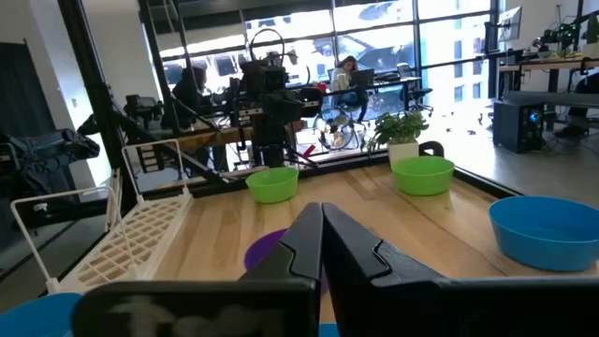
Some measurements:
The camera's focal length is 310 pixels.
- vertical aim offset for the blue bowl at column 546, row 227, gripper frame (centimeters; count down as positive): 16
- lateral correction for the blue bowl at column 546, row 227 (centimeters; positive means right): 32
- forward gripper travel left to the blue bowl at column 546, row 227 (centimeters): 25
